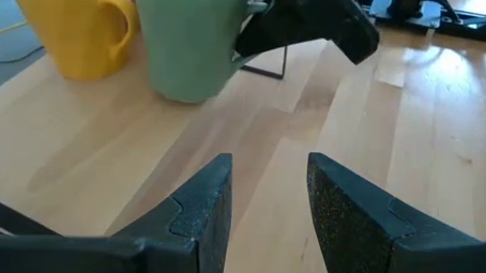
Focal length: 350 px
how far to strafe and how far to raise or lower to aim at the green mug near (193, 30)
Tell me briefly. About 1.7 inches left and 0.8 inches up.
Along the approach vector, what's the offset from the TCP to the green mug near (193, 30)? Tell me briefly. Looks like 6.3 inches.
